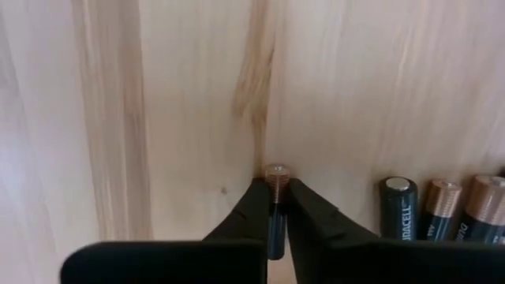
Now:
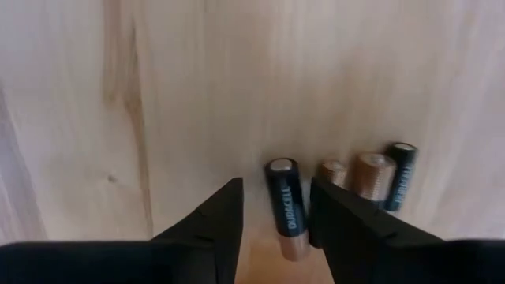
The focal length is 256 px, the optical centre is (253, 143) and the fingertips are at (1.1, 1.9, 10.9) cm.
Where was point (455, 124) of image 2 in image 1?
out of view
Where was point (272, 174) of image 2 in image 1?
[387, 191]
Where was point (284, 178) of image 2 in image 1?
[402, 197]
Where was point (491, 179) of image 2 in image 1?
out of view
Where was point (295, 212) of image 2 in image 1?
[412, 233]
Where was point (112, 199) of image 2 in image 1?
[221, 211]
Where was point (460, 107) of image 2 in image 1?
out of view
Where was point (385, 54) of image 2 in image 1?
out of view
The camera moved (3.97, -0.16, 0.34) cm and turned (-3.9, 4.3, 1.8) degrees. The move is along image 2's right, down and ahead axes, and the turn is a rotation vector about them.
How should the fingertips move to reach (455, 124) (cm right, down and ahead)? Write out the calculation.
Match in image 1: out of view, so can't triangulate
Depth ≈ 11.0 cm
Right of the camera = (x - centre x) × depth / focal length = (455 - 253) × 11.0 / 256 = 8.7 cm
Down from the camera = (y - centre y) × depth / focal length = (124 - 143) × 11.0 / 256 = -0.8 cm
From the fingertips = (right, down, depth) - fingertips = (8.7, -0.8, 11.0) - (1.1, 1.9, 10.9) = (7.6, -2.7, 0.1) cm
Would closing now pinch that exact spot? no
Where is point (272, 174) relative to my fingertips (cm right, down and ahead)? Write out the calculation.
Match in image 1: (387, 191)
Lens distortion: small
Corrected for the turn = (387, 191) rotated by (3.9, -4.3, -1.8) degrees = (363, 168)
Parallax in x = 363 - 272 = 91 px
Pixels from centre = 363 - 253 = 110 px
Depth = (focal length × move right - pixels from centre × move ahead) / parallax = (256 × 3.97 - 110 × 0.34) / 91 = (1016.32 - 37.4) / 91 = 978.92 / 91 = 10.8 cm
Right of the camera = (x - centre x) × depth / focal length = (272 - 253) × 10.8 / 256 = 0.8 cm
Down from the camera = (y - centre y) × depth / focal length = (174 - 143) × 10.8 / 256 = 1.3 cm
From the fingertips = (right, down, depth) - fingertips = (0.8, 1.3, 10.8) - (1.1, 1.9, 10.9) = (-0.3, -0.6, -0.1) cm
Would closing now pinch that exact spot? yes
